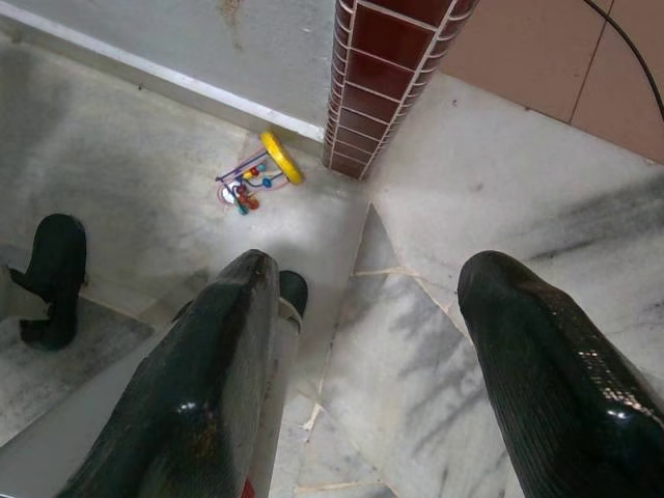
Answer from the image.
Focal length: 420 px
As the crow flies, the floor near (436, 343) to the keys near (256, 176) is 38.2 cm.
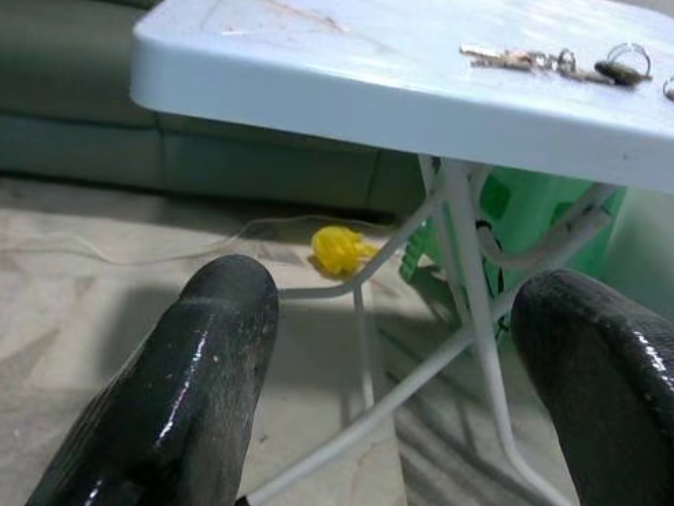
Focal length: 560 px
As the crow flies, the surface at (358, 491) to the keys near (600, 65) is 75.1 cm.
